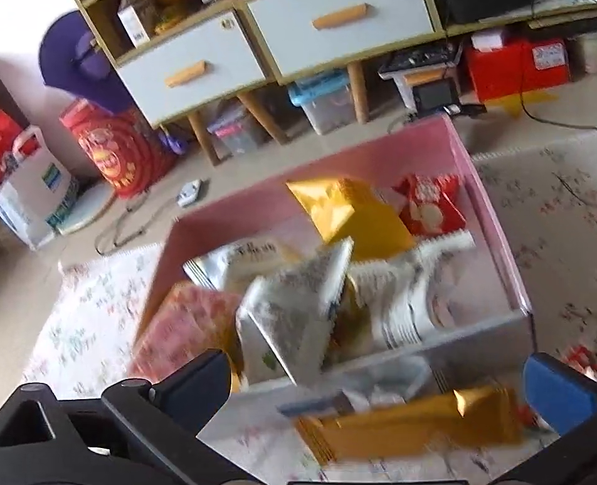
Q: Who is nearer to the camera, the surface at (8, 24) or the surface at (328, 354)?
A: the surface at (328, 354)
Q: Okay, the surface at (4, 378) versus the surface at (335, 160): which one's closer to the camera?
A: The surface at (335, 160), I think.
Q: How far back from the lens is the surface at (268, 446)?
A: I'd estimate 26 centimetres.
Q: Compute the depth of the surface at (75, 74) in camera coordinates.
A: I'd estimate 113 centimetres.
Q: Estimate the distance between the camera and the surface at (472, 115).
A: The surface at (472, 115) sits about 94 centimetres away.
Q: Can you measure the surface at (268, 446) to the surface at (4, 378)?
A: That's roughly 128 centimetres.
Q: distance between the surface at (328, 354) and the surface at (75, 74)?
A: Close to 122 centimetres.
Q: Quick check: how far is the surface at (335, 160) from the surface at (472, 115)?
A: That's roughly 71 centimetres.
